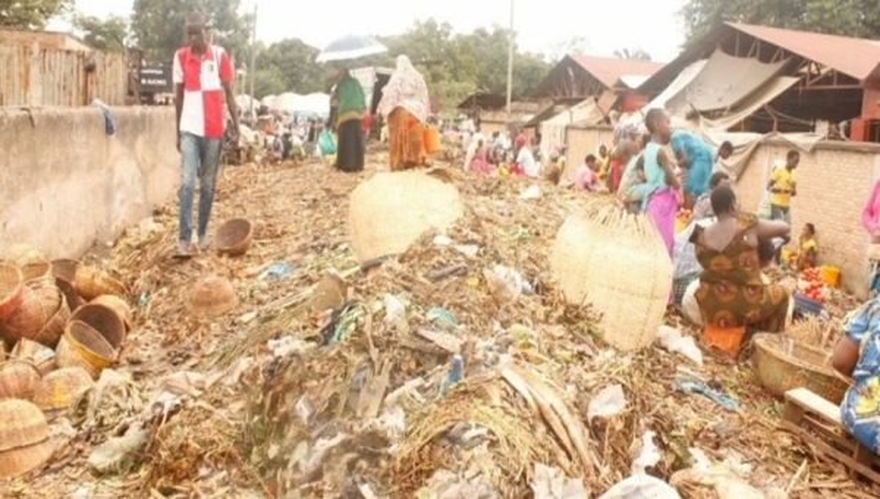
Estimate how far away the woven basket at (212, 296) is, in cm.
516.4
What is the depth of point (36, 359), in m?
4.438
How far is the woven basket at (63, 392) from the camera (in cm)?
404.7
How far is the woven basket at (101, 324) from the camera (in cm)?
498.4
